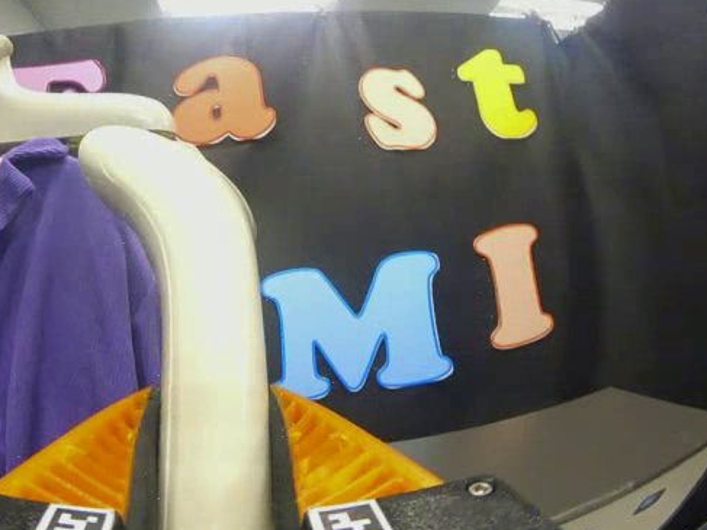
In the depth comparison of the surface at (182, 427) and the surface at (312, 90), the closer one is the surface at (182, 427).
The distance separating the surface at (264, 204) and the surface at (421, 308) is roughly 40 centimetres.
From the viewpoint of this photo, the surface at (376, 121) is 102 centimetres away.
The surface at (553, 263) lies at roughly 103 centimetres from the camera.
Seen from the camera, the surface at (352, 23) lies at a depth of 107 centimetres.
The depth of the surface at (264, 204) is 93 centimetres.
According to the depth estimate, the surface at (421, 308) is 96 centimetres from the camera.
